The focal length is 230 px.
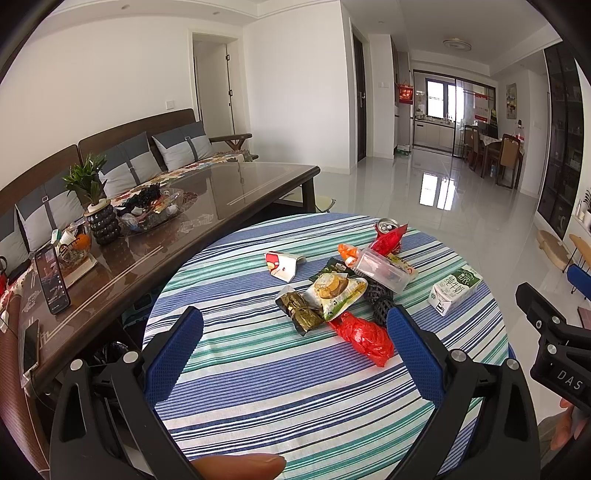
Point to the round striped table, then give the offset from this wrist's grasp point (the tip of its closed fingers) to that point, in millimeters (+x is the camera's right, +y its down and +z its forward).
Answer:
(296,388), offset (2, 141, 115)

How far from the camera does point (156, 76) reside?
57.04 inches

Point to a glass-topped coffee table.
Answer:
[229, 192]

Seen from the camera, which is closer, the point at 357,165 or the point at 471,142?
the point at 357,165

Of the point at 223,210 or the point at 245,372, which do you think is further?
the point at 223,210

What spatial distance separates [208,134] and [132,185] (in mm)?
2104

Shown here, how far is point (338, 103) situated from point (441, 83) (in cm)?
395.9

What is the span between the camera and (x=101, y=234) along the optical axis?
51.7 centimetres

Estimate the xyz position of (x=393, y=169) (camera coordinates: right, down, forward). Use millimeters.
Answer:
(1435, -1146, 2953)

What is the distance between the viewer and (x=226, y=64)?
2338 mm

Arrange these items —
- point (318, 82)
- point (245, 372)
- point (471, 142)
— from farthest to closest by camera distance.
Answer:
point (471, 142) → point (318, 82) → point (245, 372)

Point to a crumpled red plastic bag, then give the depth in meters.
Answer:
[364,340], 0.259 meters

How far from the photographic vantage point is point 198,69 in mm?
2458

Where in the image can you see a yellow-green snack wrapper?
(334,292)

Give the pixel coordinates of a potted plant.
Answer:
[92,199]

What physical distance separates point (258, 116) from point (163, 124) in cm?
140.1

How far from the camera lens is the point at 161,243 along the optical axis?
52.1 centimetres

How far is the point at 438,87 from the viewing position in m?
3.551

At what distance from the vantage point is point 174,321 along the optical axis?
341 mm

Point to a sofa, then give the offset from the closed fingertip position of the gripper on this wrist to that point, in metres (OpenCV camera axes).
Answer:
[148, 148], offset (-1.290, -0.911, 1.420)

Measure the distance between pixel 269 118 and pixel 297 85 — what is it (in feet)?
1.979

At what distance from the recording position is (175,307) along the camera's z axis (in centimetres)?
37.0

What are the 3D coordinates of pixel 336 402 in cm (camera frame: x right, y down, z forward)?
(5.0, 18.6, 22.3)
